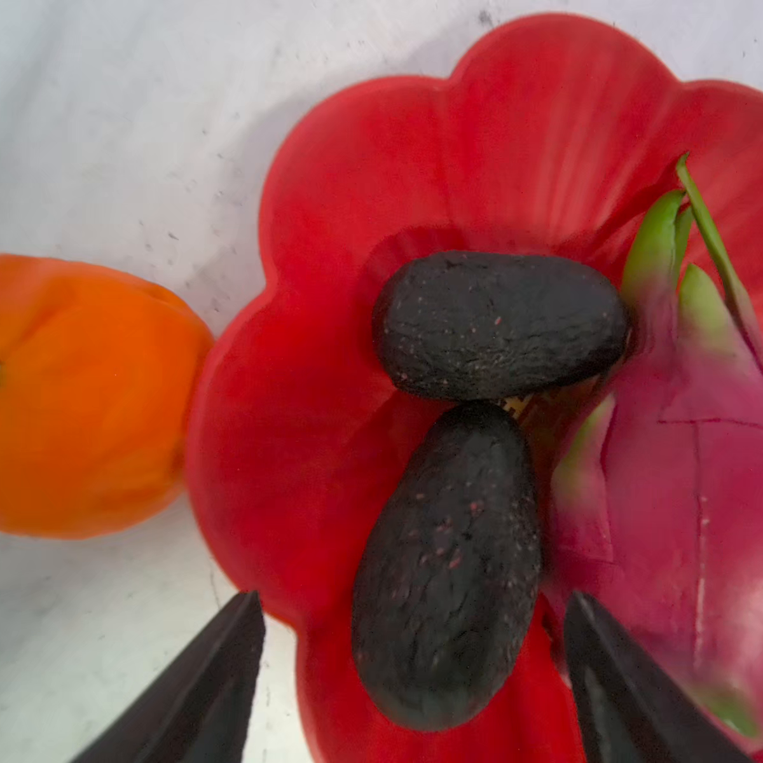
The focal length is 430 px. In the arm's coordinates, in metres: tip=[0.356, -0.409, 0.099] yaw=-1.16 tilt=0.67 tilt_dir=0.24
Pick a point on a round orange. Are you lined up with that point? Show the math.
Round orange: at (35, 396)
Going straight down, the gripper lands at: (410, 602)
Offset right in the image ~ -0.085 m
Offset up in the image ~ 0.047 m
Image right, in the arm's axes = (cos(yaw), sin(yaw)) = (cos(-1.16), sin(-1.16)) = (0.399, -0.917)
Image up, in the arm's axes = (-sin(yaw), cos(yaw)) = (0.917, 0.399)
Move = offset right * image right + offset up * image up = -0.085 * (0.399, -0.917) + 0.047 * (0.917, 0.399) = (0.009, 0.097) m
Target = tip + move = (0.356, -0.409) + (0.009, 0.097) = (0.365, -0.312) m
Length of the move = sqrt(0.009**2 + 0.097**2) = 0.097 m
Lined up (within 0.02 m)? 0.097 >= 0.02, so no
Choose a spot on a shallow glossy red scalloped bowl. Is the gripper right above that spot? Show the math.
Shallow glossy red scalloped bowl: at (544, 99)
Going straight down, the gripper lands at: (410, 602)
Offset right in the image ~ 0.052 m
Offset up in the image ~ 0.157 m
Image right, in the arm's axes = (cos(yaw), sin(yaw)) = (cos(-1.16), sin(-1.16)) = (0.399, -0.917)
Image up, in the arm's axes = (-sin(yaw), cos(yaw)) = (0.917, 0.399)
Move = offset right * image right + offset up * image up = 0.052 * (0.399, -0.917) + 0.157 * (0.917, 0.399) = (0.165, 0.015) m
Target = tip + move = (0.356, -0.409) + (0.165, 0.015) = (0.521, -0.394) m
Length of the move = sqrt(0.165**2 + 0.015**2) = 0.166 m
Lined up (within 0.02 m)? 0.166 >= 0.02, so no
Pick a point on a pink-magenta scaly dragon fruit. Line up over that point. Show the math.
Pink-magenta scaly dragon fruit: at (728, 515)
Going straight down, the gripper lands at: (410, 602)
Offset right in the image ~ 0.075 m
Offset up in the image ~ 0.021 m
Image right, in the arm's axes = (cos(yaw), sin(yaw)) = (cos(-1.16), sin(-1.16)) = (0.399, -0.917)
Image up, in the arm's axes = (-sin(yaw), cos(yaw)) = (0.917, 0.399)
Move = offset right * image right + offset up * image up = 0.075 * (0.399, -0.917) + 0.021 * (0.917, 0.399) = (0.049, -0.060) m
Target = tip + move = (0.356, -0.409) + (0.049, -0.060) = (0.405, -0.469) m
Length of the move = sqrt(0.049**2 + (-0.060)**2) = 0.077 m
Lined up to begin with (within 0.02 m)? 0.077 >= 0.02, so no
